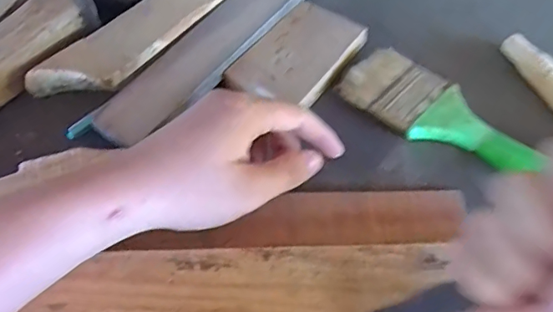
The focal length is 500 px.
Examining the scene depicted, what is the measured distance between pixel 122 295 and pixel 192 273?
42 mm

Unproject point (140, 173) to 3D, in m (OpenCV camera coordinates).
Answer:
(-0.077, 0.010, 0.280)

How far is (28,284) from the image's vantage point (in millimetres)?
258

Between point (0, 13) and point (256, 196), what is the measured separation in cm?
30.9

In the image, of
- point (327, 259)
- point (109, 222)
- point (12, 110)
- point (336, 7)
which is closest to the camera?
point (109, 222)

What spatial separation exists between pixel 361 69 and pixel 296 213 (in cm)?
13.9

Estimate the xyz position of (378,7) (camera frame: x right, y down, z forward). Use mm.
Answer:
(94, -137, 460)

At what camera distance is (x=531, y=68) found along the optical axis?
40.6 cm

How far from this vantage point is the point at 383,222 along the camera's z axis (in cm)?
34.0

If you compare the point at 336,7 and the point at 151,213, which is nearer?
the point at 151,213

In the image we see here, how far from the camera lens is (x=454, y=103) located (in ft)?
1.26

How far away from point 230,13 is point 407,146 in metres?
0.19

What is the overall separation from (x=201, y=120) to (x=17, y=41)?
209 mm

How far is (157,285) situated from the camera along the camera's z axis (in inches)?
11.48

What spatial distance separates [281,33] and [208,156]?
185mm

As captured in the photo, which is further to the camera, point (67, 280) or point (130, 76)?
point (130, 76)

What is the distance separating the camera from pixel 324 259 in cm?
30.0

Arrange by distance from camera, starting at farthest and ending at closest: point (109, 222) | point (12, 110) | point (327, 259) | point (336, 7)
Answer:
point (336, 7), point (12, 110), point (327, 259), point (109, 222)

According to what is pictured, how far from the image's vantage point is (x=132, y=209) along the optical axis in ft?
0.88

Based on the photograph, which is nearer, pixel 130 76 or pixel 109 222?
pixel 109 222

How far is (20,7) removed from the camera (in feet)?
1.35

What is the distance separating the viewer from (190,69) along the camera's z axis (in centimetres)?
39.9

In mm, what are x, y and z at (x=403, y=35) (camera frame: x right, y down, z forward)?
(112, -107, 448)
